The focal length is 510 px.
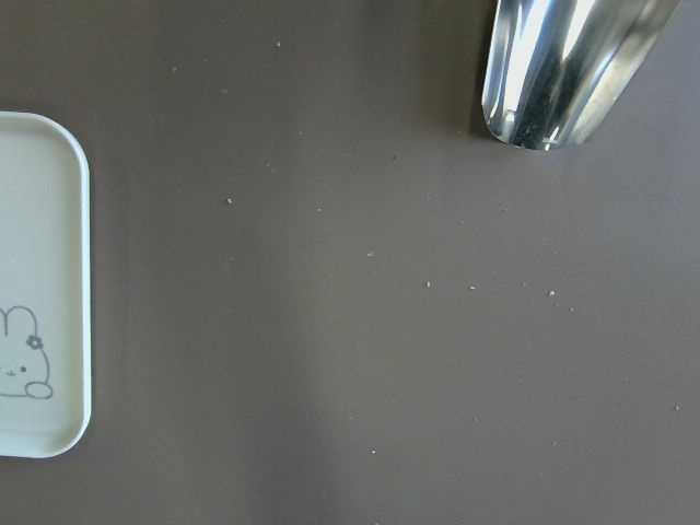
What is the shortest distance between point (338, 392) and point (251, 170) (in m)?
0.157

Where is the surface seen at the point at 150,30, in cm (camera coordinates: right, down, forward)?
(-12.1, -13.9, 30.3)

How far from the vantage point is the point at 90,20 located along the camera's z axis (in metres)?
0.302

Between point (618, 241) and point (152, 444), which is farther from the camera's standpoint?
point (152, 444)

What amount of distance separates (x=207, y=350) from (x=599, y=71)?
0.960ft

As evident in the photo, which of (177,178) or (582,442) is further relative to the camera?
(582,442)

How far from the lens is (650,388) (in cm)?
34.2

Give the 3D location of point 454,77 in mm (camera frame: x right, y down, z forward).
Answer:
(63, -112, 309)

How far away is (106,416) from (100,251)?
0.113m

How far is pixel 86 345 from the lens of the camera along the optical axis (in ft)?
1.082

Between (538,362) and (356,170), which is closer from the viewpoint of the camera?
(356,170)

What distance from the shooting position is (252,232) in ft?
1.061

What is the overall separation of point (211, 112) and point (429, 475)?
28.1cm

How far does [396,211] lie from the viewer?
1.056 ft

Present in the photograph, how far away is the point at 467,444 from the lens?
348 millimetres

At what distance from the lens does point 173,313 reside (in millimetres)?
332

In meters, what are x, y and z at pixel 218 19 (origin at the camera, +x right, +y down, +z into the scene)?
(-0.080, -0.145, 0.303)

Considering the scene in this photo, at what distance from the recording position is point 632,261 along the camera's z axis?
1.076ft

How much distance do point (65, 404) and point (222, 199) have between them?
0.575ft

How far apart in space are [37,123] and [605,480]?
440mm

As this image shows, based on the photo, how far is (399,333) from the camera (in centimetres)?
33.5
